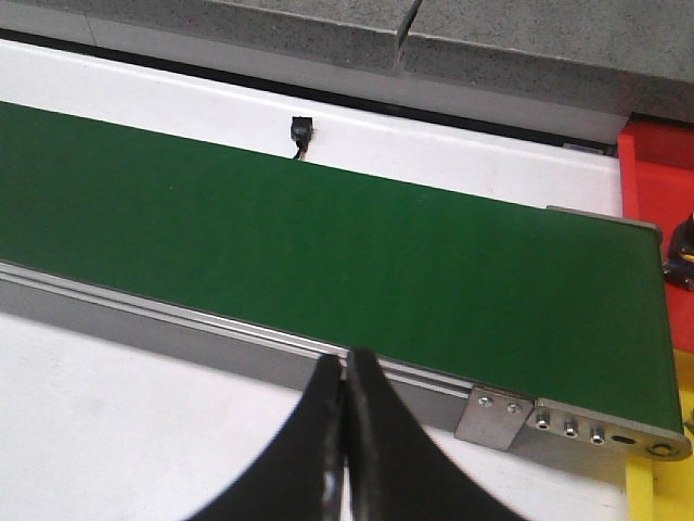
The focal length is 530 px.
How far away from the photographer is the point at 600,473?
331 millimetres

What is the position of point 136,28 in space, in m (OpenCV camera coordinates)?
(-0.228, -0.239, 0.589)

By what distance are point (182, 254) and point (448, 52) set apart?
30.5 cm

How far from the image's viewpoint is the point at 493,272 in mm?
345

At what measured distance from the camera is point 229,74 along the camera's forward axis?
59.9cm

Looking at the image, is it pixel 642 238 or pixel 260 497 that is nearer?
pixel 260 497

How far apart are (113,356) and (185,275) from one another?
95mm

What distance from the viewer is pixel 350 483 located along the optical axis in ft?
0.333

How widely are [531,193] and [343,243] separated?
22.3cm

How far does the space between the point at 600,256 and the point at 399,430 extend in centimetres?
31.7

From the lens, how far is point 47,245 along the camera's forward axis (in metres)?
0.354

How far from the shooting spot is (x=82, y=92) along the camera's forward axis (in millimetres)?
581

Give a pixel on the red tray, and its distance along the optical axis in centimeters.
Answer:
(653, 180), 50.4 centimeters

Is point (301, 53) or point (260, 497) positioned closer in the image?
point (260, 497)

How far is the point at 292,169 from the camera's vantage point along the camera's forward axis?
40.4 centimetres

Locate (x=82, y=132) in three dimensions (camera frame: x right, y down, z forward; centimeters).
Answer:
(-20.8, -9.1, 42.9)

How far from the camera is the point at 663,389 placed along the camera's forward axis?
0.294 metres

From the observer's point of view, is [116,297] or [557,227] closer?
[116,297]

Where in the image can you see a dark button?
(683, 252)
